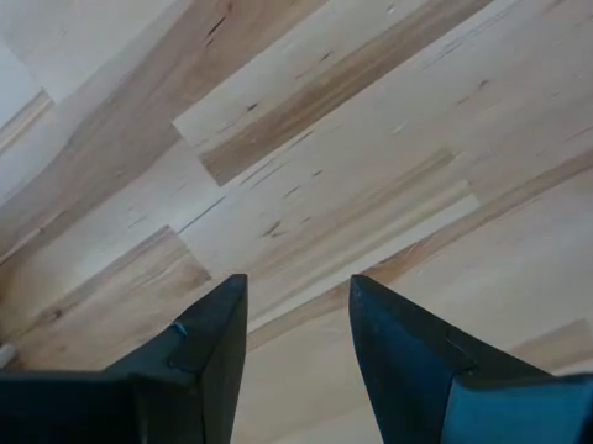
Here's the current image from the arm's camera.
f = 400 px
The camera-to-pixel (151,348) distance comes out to 64 mm.
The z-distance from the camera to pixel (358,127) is 206 mm.
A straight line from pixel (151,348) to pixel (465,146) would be 190 mm long.
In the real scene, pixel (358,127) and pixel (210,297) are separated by 144 mm, point to point.
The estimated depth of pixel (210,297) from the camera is 87 mm.
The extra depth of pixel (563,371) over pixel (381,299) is 162 mm.
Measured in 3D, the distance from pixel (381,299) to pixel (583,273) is 198 mm.
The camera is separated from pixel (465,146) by 208 mm.
